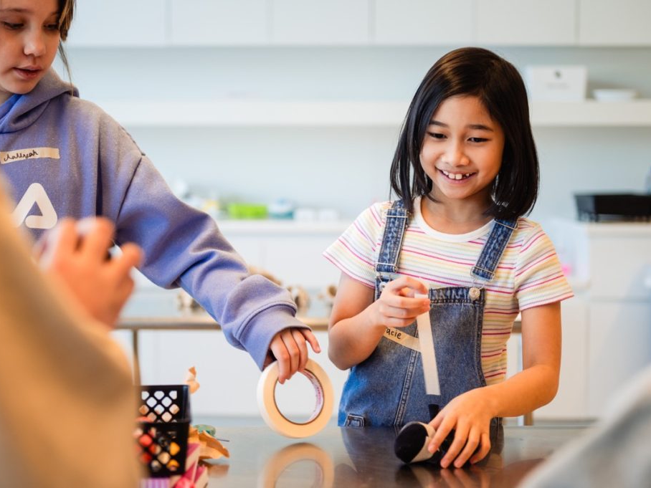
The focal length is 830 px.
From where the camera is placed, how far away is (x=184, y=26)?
4101mm

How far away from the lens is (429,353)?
135cm

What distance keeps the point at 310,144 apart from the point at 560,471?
3.94 meters

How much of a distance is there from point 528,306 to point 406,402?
0.25 meters

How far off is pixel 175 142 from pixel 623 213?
2.25 meters

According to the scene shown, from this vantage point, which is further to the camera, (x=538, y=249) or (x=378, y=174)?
(x=378, y=174)

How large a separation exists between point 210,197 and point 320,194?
580mm

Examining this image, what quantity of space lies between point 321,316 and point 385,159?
2.36 m

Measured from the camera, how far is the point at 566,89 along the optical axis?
13.4 ft

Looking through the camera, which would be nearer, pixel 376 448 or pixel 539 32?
pixel 376 448

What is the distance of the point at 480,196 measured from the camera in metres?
1.45

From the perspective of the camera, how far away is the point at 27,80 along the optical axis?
1.16 metres

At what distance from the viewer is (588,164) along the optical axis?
4.34 m

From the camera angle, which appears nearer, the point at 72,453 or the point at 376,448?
the point at 72,453

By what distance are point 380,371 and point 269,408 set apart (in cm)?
36

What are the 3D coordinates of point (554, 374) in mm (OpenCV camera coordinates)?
(352, 201, 1286)

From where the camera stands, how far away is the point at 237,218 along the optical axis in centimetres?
409

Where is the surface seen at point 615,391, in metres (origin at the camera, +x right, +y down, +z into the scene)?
(1.30, 0.66, 3.77)

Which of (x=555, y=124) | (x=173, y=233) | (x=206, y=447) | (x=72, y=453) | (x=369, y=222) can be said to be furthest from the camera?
(x=555, y=124)

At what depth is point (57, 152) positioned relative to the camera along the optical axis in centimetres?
123

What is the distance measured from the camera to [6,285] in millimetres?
433

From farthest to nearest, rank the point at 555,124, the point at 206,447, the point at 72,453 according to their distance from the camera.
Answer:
the point at 555,124 → the point at 206,447 → the point at 72,453

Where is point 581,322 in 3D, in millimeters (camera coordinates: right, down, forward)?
(1129, 348, 3687)
